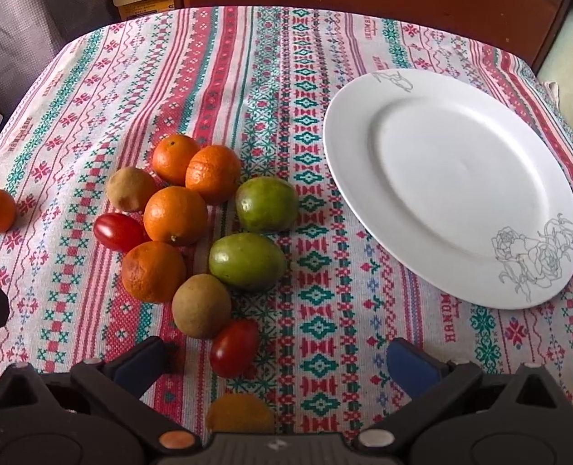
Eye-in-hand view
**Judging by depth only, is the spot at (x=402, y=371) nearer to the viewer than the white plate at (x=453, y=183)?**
Yes

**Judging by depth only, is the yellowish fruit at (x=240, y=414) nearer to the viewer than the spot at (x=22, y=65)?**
Yes

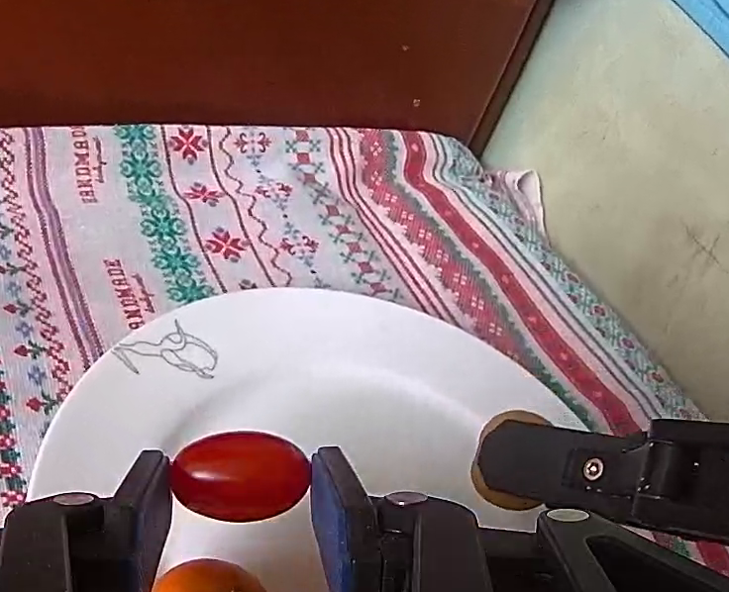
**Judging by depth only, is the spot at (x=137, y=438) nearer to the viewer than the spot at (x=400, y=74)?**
Yes

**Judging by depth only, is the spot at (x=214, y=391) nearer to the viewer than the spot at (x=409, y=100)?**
Yes

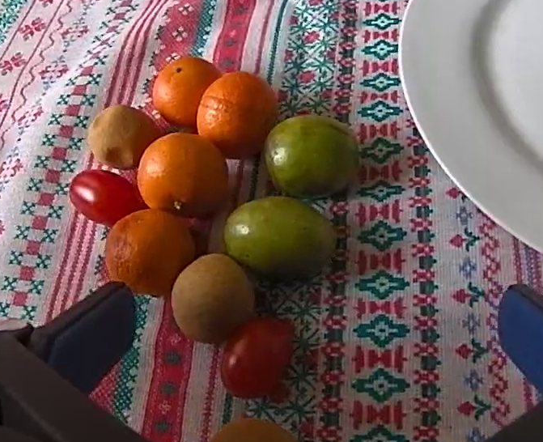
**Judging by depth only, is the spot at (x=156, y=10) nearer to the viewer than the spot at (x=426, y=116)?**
No

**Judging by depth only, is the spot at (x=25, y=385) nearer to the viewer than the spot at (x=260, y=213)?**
Yes

